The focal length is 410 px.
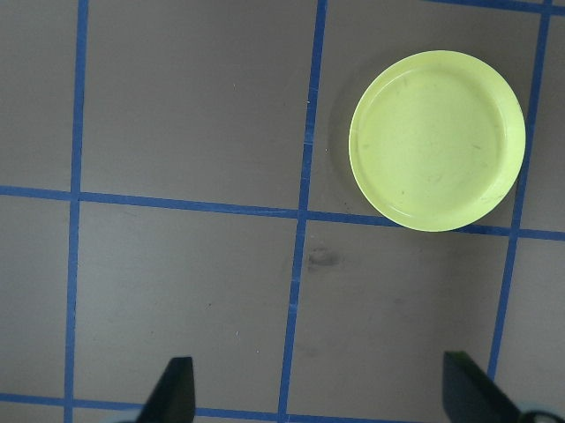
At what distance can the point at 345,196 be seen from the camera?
44.4 centimetres

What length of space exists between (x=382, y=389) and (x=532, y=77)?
15.11 inches

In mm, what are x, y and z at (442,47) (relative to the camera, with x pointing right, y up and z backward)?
(164, 172, -428)

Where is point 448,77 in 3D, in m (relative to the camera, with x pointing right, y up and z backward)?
(0.169, 0.139, -0.426)

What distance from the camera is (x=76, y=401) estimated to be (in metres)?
0.465

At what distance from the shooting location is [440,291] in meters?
0.461

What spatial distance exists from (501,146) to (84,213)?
453 mm

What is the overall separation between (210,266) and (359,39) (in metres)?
0.290

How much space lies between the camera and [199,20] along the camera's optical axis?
0.418 metres

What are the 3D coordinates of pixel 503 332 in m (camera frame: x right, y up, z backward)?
(0.251, -0.140, -0.469)

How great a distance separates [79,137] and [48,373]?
0.878 feet

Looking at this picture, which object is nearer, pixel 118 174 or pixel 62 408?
pixel 118 174

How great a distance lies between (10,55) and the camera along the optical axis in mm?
417

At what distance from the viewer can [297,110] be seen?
1.416 ft

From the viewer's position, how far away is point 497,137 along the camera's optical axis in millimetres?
436

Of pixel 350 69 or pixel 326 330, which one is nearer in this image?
pixel 350 69

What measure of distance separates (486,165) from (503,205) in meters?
0.051

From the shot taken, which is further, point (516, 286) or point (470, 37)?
point (516, 286)

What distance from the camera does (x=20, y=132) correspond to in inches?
16.78

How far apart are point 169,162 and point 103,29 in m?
0.149

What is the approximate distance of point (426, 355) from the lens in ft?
1.541
